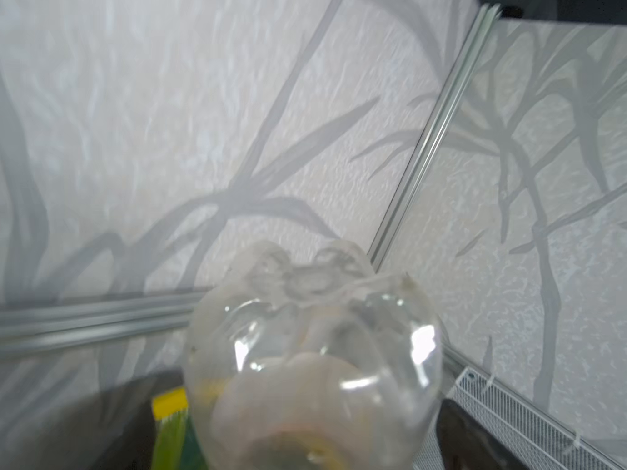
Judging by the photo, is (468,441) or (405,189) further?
(405,189)

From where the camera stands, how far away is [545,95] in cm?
57.6

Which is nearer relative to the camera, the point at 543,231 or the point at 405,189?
the point at 543,231

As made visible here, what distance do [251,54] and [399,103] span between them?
32.3 cm

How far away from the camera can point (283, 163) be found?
16.41 inches

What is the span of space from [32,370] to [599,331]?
30.56 inches

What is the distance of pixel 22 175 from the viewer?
0.734 feet

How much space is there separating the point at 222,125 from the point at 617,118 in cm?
61.6

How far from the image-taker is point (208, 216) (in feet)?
1.199

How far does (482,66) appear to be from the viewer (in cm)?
63.3

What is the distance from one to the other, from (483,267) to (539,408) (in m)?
0.240

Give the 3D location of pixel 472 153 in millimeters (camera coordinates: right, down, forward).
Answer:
(315, -151, 636)

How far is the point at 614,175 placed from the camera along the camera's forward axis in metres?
0.521

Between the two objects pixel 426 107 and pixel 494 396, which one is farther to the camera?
pixel 426 107

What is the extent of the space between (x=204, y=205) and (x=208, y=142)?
6.9 centimetres

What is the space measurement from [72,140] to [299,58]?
251mm

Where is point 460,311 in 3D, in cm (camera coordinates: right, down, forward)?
(29.2, 14.4, 63.0)

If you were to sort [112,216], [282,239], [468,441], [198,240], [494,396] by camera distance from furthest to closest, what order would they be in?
[494,396]
[282,239]
[198,240]
[112,216]
[468,441]

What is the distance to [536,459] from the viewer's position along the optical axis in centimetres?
52.9

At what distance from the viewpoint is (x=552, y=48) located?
0.574m

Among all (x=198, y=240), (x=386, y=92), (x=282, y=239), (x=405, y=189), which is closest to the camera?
(x=198, y=240)

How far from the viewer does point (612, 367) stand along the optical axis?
507 mm

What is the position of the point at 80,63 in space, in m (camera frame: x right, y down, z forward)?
(-0.177, -0.121, 0.224)
